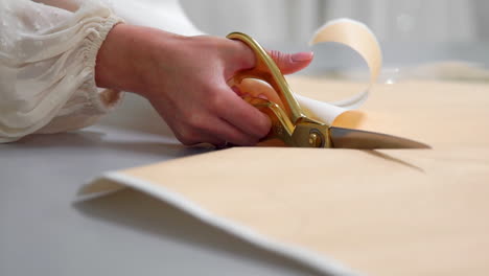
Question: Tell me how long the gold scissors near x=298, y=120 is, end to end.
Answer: ~216 mm

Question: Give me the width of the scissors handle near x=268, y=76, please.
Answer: ~49 mm

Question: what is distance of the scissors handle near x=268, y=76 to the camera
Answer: ~930 mm

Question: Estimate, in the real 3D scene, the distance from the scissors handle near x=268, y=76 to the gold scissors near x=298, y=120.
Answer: ~65 mm

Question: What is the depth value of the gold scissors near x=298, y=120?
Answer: ~891 mm

